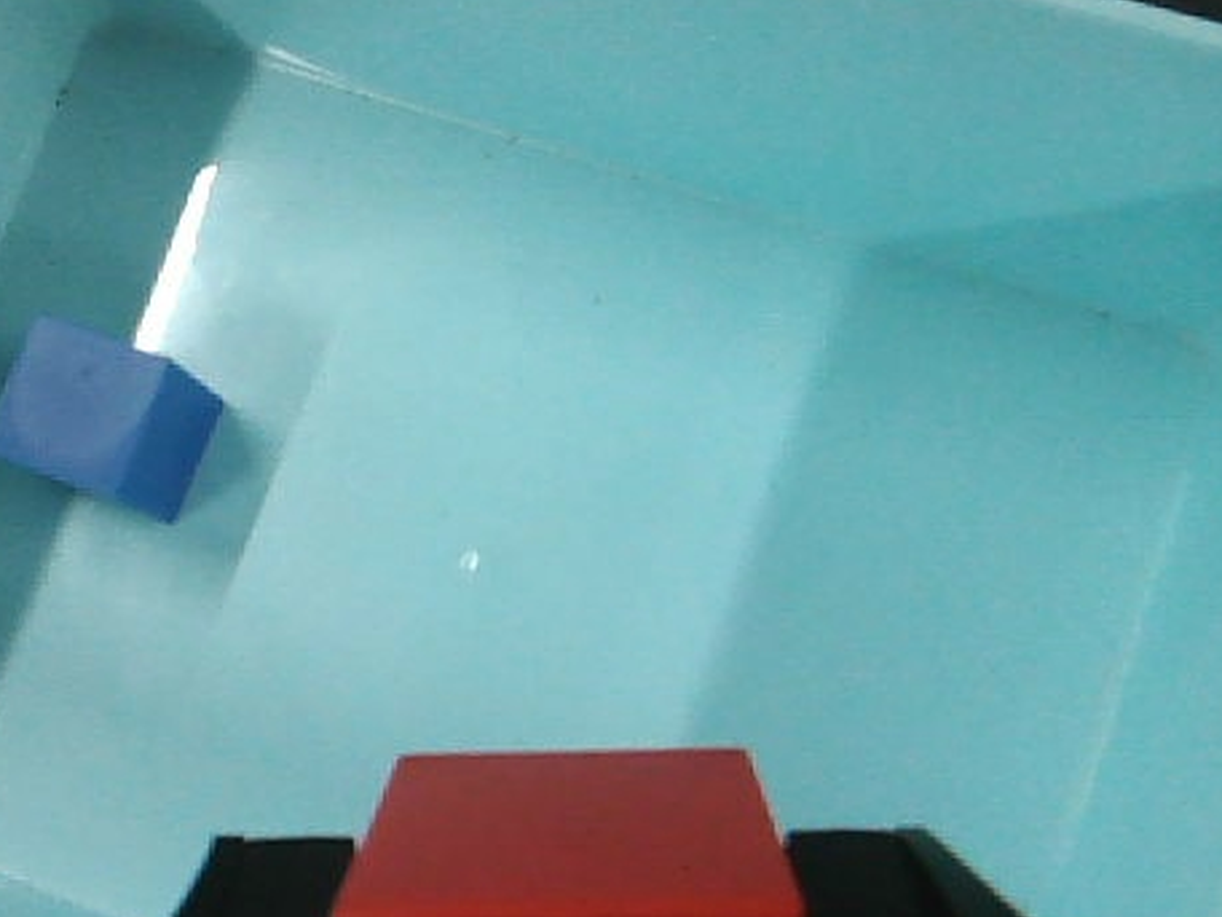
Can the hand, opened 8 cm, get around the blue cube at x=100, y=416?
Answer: Yes.
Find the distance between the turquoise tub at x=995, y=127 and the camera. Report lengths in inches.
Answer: That's 10.5 in.
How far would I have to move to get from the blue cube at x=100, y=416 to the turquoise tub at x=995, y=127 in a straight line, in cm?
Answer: Roughly 20.4 cm in a straight line.
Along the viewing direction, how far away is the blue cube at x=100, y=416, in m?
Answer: Somewhere near 0.306 m.
